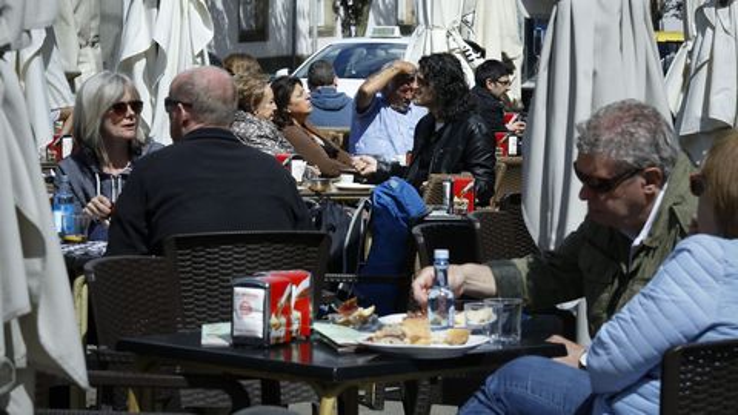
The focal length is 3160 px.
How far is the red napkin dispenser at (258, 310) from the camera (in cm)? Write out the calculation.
Edge pixels: (262, 275), (262, 345)
Real size ≈ 18.3 cm
Size in the image = 345 - 275 = 70 px
Depth = focal length * real size / size in the image = 3160 * 18.3 / 70 = 826.1 cm
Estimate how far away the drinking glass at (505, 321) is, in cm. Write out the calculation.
Edge pixels: (503, 298), (503, 344)
Real size ≈ 12.5 cm
Size in the image = 344 - 298 = 46 px
Depth = focal length * real size / size in the image = 3160 * 12.5 / 46 = 858.7 cm
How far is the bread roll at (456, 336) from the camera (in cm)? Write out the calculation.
Edge pixels: (444, 336), (469, 336)
Real size ≈ 6.3 cm
Size in the image = 469 - 444 = 25 px
Depth = focal length * real size / size in the image = 3160 * 6.3 / 25 = 796.3 cm
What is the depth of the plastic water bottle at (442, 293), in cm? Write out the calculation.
Edge pixels: (441, 248), (440, 329)
Real size ≈ 22.3 cm
Size in the image = sqrt((441 - 440)^2 + (329 - 248)^2) = 81 px
Depth = focal length * real size / size in the image = 3160 * 22.3 / 81 = 870.0 cm
